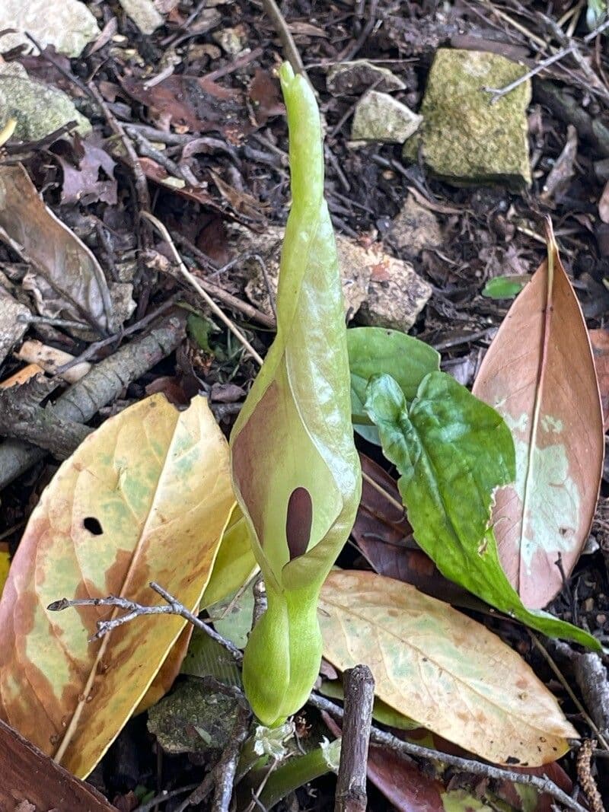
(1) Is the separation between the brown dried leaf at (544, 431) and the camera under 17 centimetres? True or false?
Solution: false
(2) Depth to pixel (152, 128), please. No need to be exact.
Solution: 40 centimetres
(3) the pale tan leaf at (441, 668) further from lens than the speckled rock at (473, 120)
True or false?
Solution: false
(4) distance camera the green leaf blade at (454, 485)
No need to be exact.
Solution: 32 centimetres
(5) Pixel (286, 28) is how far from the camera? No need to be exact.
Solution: 44 centimetres
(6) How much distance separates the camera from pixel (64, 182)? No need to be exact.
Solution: 37 centimetres
